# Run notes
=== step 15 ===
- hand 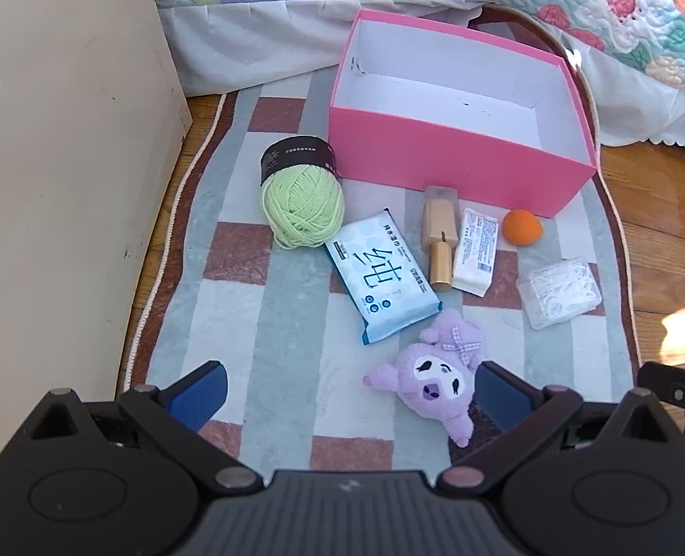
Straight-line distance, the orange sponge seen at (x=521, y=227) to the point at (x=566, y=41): 29.8 centimeters.
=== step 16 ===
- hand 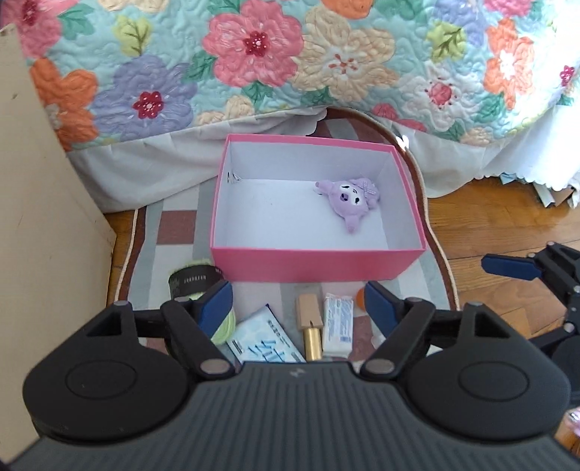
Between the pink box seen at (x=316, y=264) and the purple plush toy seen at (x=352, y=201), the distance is 15.3 centimeters.
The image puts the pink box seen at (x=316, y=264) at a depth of 36.3 centimeters.
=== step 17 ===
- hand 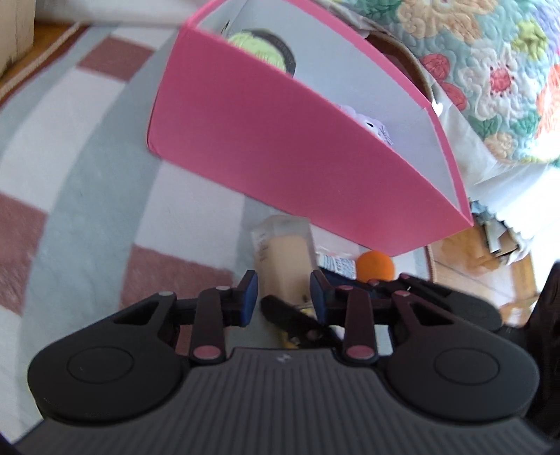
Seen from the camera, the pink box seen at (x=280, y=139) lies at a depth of 15.1 centimeters.
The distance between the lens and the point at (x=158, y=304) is 8.3 centimeters.
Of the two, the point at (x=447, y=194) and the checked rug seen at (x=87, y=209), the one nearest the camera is the checked rug seen at (x=87, y=209).
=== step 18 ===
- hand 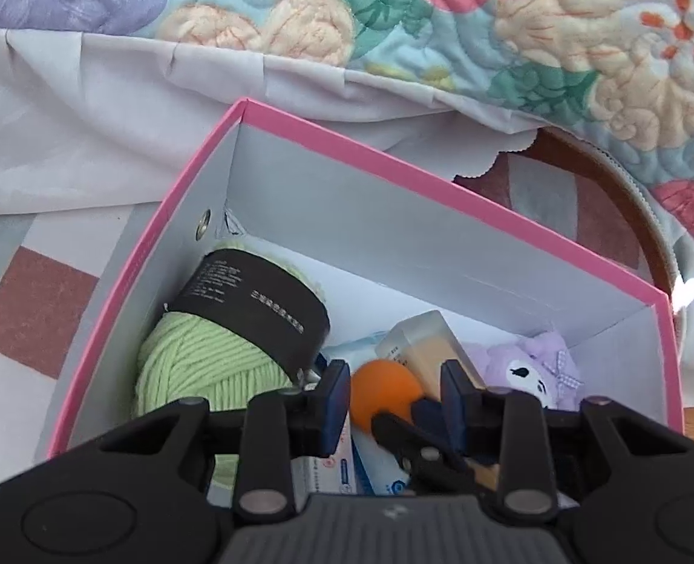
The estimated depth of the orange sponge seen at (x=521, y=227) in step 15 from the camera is 38.2 centimeters.
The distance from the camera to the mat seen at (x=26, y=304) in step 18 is 22.2 centimeters.
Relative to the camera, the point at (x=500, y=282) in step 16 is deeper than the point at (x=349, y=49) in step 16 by 14.8 centimeters.
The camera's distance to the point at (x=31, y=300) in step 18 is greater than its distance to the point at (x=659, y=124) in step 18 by 4.1 centimeters.
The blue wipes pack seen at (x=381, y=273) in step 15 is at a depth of 36.4 centimeters.
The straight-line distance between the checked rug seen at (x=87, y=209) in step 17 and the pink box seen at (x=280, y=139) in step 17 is 13.1 centimeters.
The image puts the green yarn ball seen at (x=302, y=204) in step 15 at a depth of 33.5 centimeters.
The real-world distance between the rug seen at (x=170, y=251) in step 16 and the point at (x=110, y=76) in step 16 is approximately 28.3 centimeters.
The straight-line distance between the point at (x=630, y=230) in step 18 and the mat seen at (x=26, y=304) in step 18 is 39.0 centimeters.
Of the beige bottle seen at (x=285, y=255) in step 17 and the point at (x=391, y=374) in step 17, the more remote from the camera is the beige bottle seen at (x=285, y=255) in step 17.
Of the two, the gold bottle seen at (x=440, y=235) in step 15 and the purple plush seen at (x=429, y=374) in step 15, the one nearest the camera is the purple plush.
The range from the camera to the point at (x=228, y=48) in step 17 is 10.2 centimeters.
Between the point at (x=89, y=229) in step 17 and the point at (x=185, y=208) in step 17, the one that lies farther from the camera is the point at (x=185, y=208) in step 17.
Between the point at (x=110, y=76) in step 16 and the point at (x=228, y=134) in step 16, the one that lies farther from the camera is the point at (x=228, y=134) in step 16.
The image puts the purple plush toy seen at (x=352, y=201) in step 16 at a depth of 46.0 centimeters.
